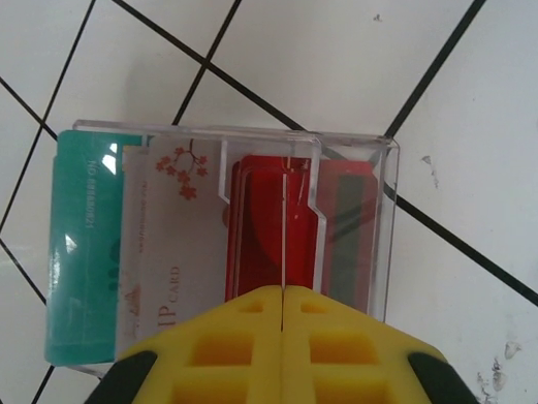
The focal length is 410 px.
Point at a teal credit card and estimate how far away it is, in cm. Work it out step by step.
Location: (87, 186)
Opposite edges: (70, 364), (100, 132)
Span in the image = √((100 − 70)² + (364 − 132)²) = 234 px
True span ≈ 9.3 cm
Distance = focal length × true span / span in the image = 410 × 9.3 / 234 = 16.3 cm
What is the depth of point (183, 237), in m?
0.153
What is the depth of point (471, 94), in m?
0.154
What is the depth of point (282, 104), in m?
0.191
